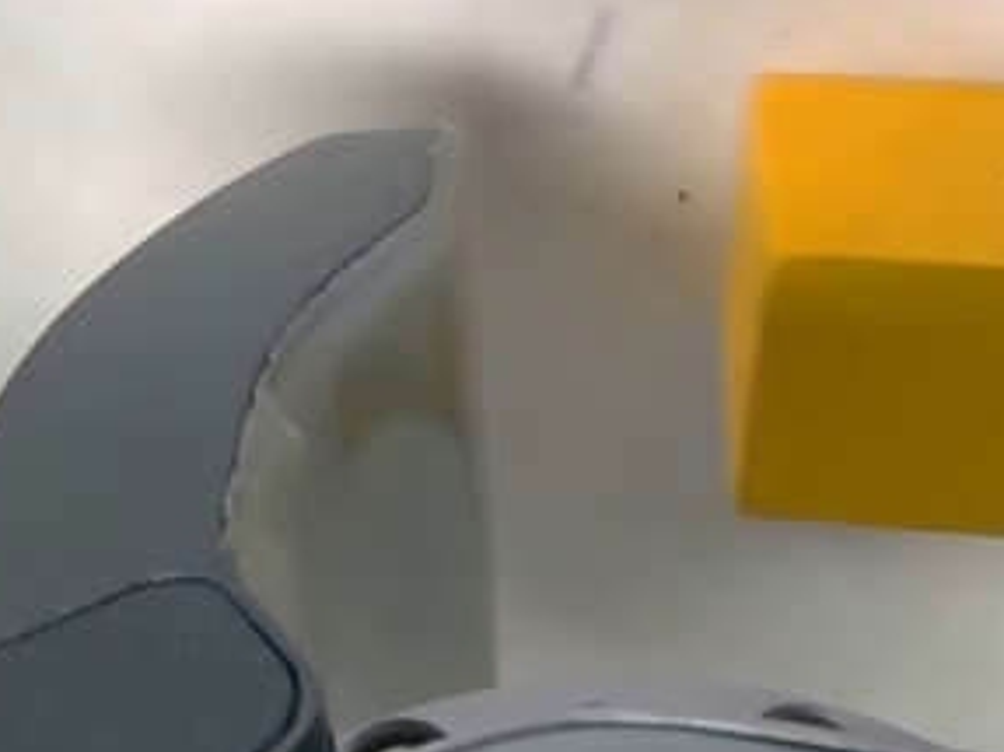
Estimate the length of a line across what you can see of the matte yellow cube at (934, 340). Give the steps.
Actual span ≈ 5.4 cm
Endpoints: (922, 526), (951, 86)
Span in the image = √((951 - 922)² + (526 - 86)²) = 441 px
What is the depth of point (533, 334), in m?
0.205
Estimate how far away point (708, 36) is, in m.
0.173
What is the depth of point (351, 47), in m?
0.180
